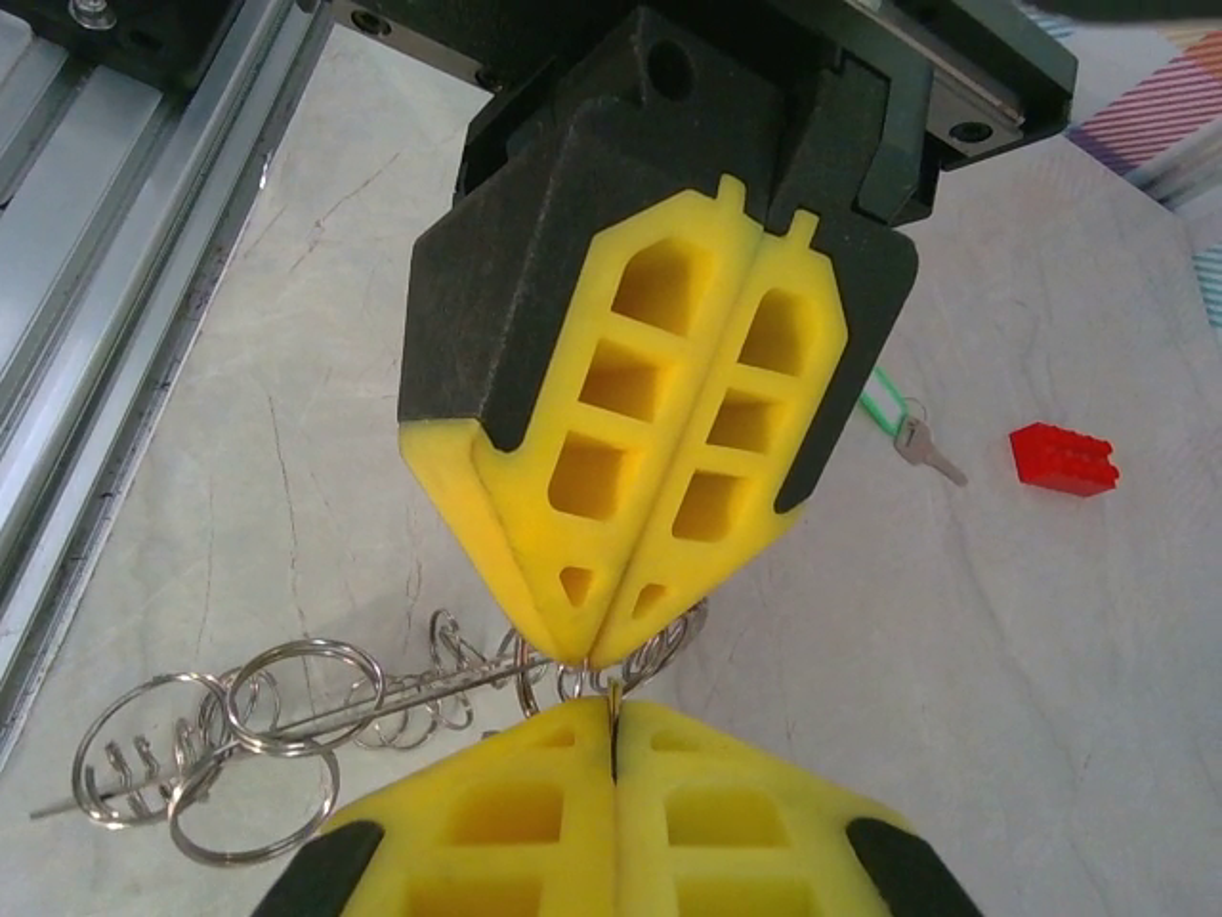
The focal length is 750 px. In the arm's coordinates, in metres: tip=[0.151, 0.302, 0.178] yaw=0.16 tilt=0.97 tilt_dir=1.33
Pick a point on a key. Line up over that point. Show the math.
Key: at (913, 440)
Going straight down, the gripper lands at: (341, 767)
Offset right in the picture ≈ 0.273 m
Offset up in the picture ≈ 0.163 m
Picture right, in the arm's axes = (cos(yaw), sin(yaw)) = (cos(0.16), sin(0.16)) = (0.987, 0.159)
Picture up, in the arm's axes = (-sin(yaw), cos(yaw)) = (-0.159, 0.987)
Move = offset right × picture right + offset up × picture up = 0.273 × (0.987, 0.159) + 0.163 × (-0.159, 0.987) = (0.244, 0.204) m
New position = tip + move = (0.151, 0.302) + (0.244, 0.204) = (0.395, 0.506) m
Length of the move = √(0.244² + 0.204²) = 0.318 m
Lined up before moving (within 0.02 m)? 0.318 ≥ 0.02, so no
